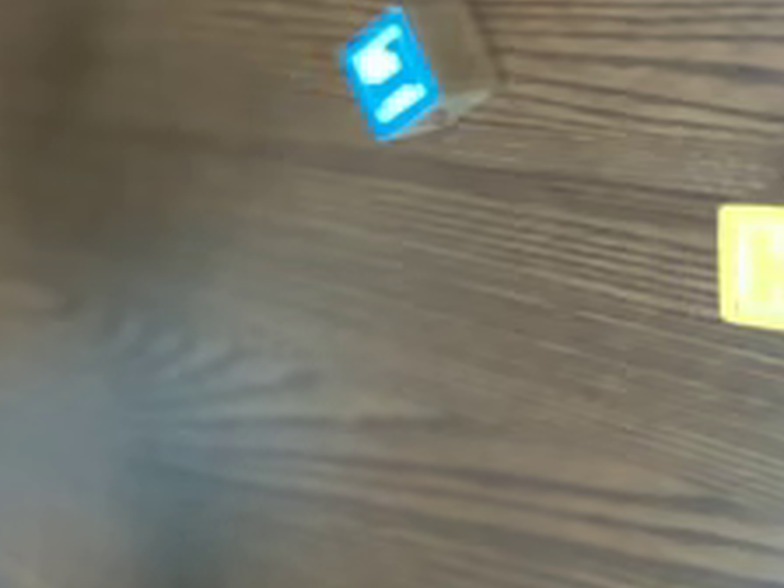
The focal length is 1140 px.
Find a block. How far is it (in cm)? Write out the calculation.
Pixel: (414, 61)
Edge pixels: (356, 94), (480, 38)
Size in pixels = sqrt((480 - 356)^2 + (94 - 38)^2) = 136 px
Physical size: about 4.0 cm
Depth = focal length * physical size / size in pixels = 1140 * 4.0 / 136 = 33.5 cm
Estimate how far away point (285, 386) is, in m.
0.47
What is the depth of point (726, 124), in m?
0.30
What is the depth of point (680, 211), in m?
0.32
